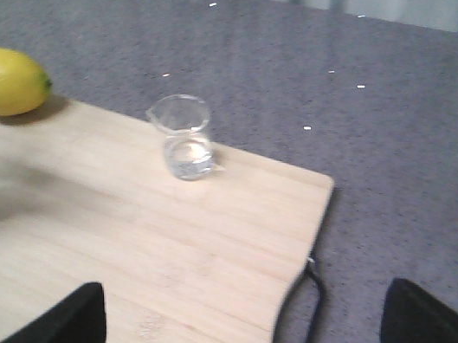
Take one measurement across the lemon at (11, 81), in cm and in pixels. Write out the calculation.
Physical size ≈ 6.0 cm
Edge pixels: (11, 49), (11, 114)
Apparent size = 114 − 49 = 65 px
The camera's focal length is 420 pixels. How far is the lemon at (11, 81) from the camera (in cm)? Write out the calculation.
Depth = focal length × physical size ÷ apparent size = 420 × 6.0 ÷ 65 = 38.8 cm
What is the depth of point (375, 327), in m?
0.316
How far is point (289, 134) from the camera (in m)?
0.448
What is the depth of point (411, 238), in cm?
36.6
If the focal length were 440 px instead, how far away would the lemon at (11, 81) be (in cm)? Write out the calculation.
Depth = focal length × physical size ÷ apparent size = 440 × 6.0 ÷ 65 = 40.6 cm
